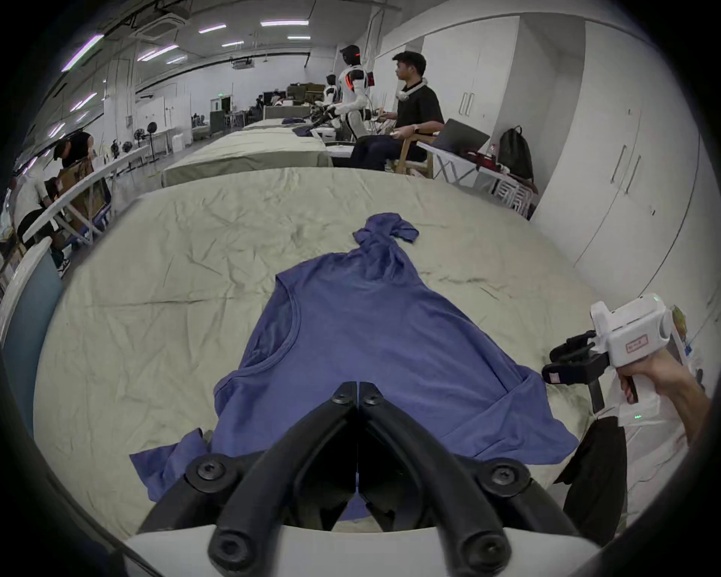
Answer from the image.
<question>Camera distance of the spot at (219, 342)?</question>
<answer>About 25.8cm</answer>
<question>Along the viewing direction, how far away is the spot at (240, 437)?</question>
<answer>About 17.5cm</answer>
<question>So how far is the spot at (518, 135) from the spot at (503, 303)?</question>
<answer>About 186.2cm</answer>
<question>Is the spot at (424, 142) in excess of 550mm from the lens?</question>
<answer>Yes</answer>
